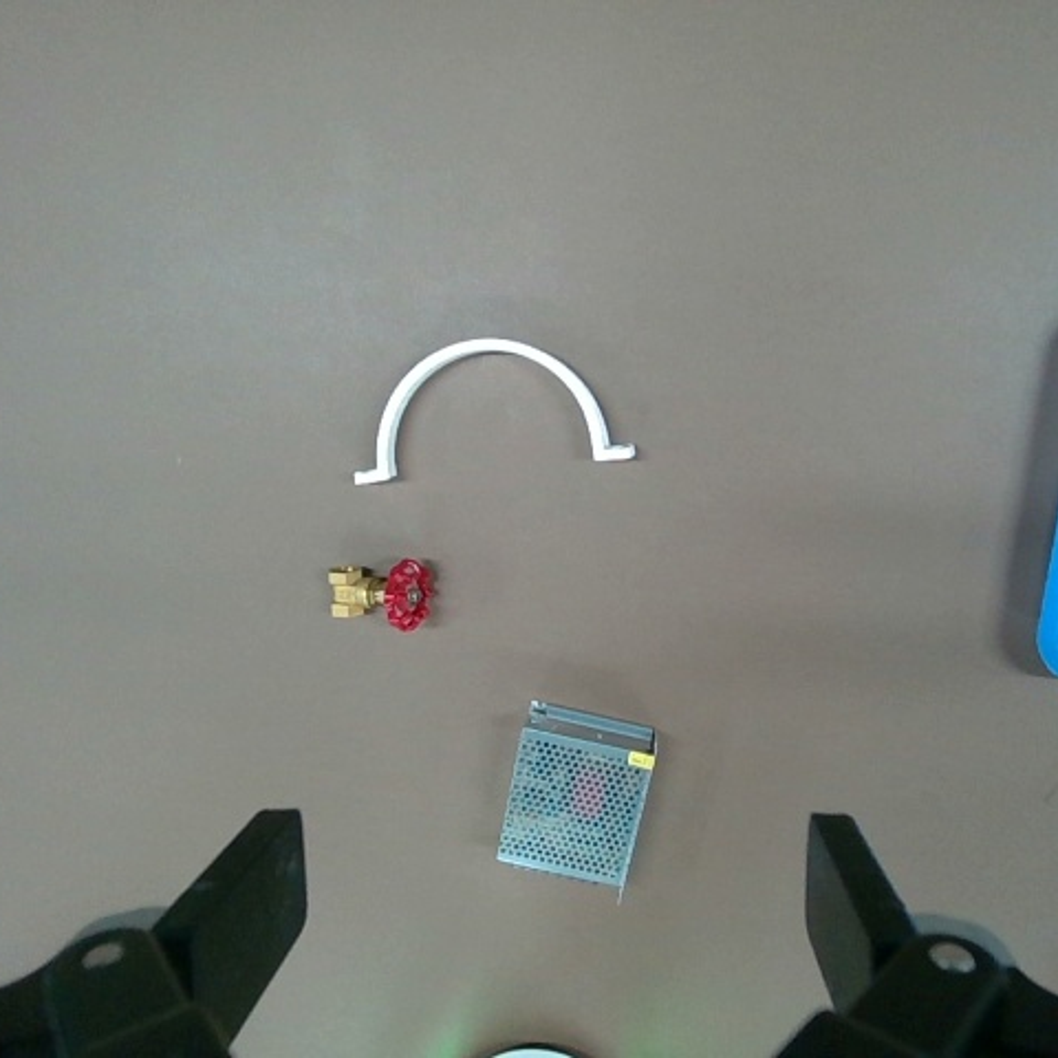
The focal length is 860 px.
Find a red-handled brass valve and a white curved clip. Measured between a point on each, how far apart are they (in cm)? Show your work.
Red-handled brass valve: pixel (404, 594), depth ~ 60.9 cm
White curved clip: pixel (605, 452), depth ~ 59.4 cm
Difference across the image ~ 17.4 cm
Depth difference = 60.9 - 59.4 = 1.5 cm
Straight-line distance = sqrt(difference across the image**2 + depth difference**2) = sqrt(17.4**2 + 1.5**2) = 17.5 cm
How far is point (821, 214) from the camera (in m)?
0.582
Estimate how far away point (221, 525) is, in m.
0.643
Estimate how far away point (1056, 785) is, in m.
0.645
